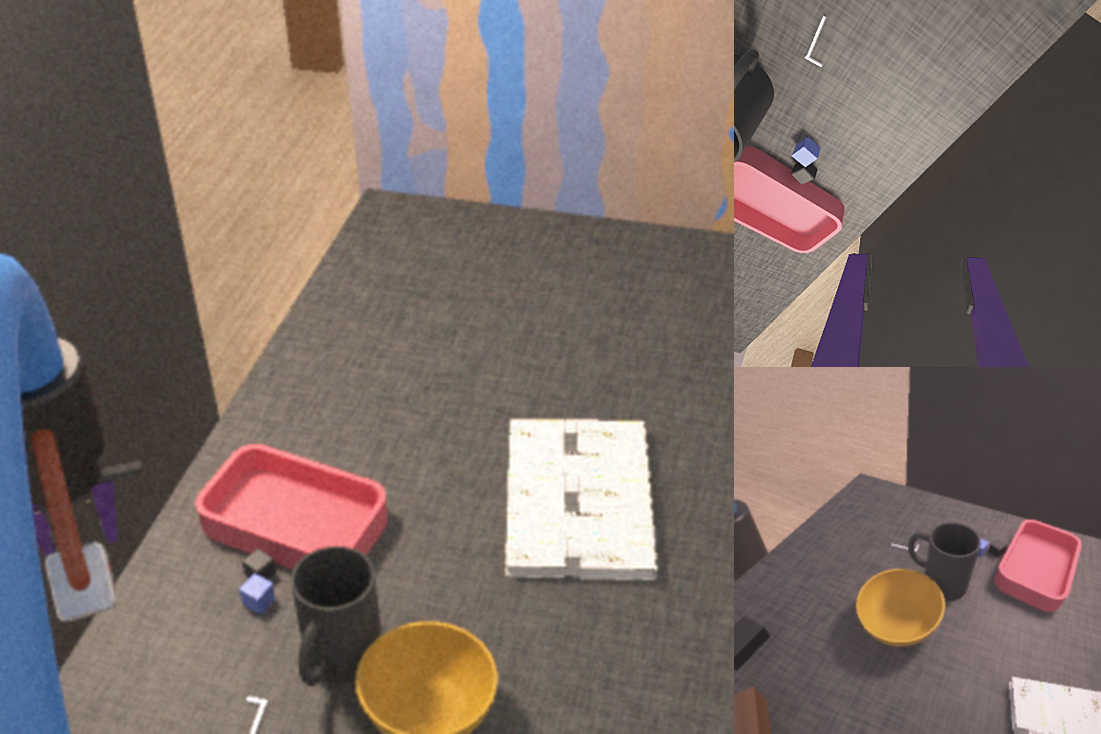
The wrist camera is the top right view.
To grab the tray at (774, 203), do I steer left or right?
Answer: Left for the tray at (774, 203).
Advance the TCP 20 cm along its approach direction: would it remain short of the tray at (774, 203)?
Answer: Yes.
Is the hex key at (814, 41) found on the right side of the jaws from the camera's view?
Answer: No.
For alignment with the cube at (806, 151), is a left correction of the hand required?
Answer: Yes.
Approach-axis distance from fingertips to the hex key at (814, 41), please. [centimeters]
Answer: About 26.9 cm along the axis.
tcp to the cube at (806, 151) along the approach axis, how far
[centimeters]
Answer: Roughly 24.7 cm ahead of the tips.
